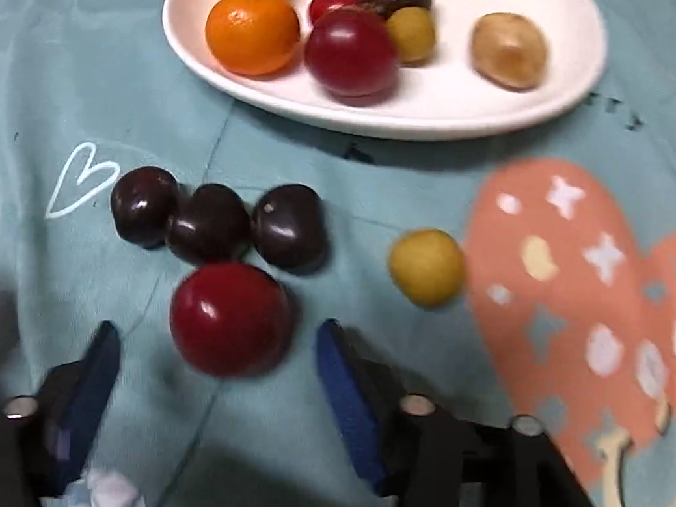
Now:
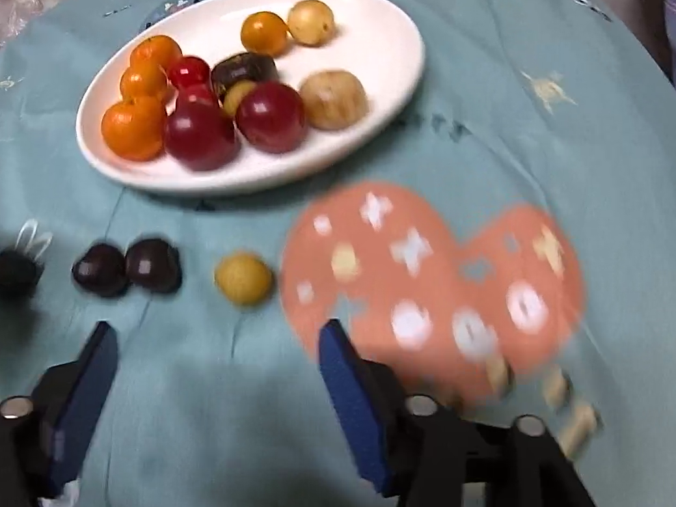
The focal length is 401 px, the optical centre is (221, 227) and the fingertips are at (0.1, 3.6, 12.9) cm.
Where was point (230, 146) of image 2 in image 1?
[393, 78]
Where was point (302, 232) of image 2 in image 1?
[486, 210]
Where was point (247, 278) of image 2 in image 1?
[440, 264]
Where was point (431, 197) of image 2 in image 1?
[617, 196]
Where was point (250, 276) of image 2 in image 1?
[443, 261]
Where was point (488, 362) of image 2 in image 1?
[657, 400]
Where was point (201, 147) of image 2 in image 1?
[359, 70]
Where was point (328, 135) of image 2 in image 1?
[508, 91]
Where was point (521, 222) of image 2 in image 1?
out of view
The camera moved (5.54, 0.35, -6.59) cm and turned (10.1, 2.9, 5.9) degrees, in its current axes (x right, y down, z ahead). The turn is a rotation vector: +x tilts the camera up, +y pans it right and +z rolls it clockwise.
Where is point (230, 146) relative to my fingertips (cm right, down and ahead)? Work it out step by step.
In image 1: (393, 78)
Lens distortion: too large to triangulate
Depth by eye ≈ 22.7 cm
Right of the camera = (x - centre x) × depth / focal length = (230 - 221) × 22.7 / 401 = 0.5 cm
Down from the camera = (y - centre y) × depth / focal length = (146 - 227) × 22.7 / 401 = -4.6 cm
From the fingertips = (right, down, depth) - fingertips = (0.5, -4.6, 22.7) - (0.1, 3.6, 12.9) = (0.4, -8.2, 9.8) cm
Between the fingers? no
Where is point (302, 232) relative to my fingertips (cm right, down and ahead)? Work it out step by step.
In image 1: (486, 210)
Lens distortion: too large to triangulate
Depth by eye ≈ 20.1 cm
Right of the camera = (x - centre x) × depth / focal length = (302 - 221) × 20.1 / 401 = 4.1 cm
Down from the camera = (y - centre y) × depth / focal length = (232 - 227) × 20.1 / 401 = 0.3 cm
From the fingertips = (right, down, depth) - fingertips = (4.1, 0.3, 20.1) - (0.1, 3.6, 12.9) = (4.0, -3.3, 7.2) cm
Between the fingers? no
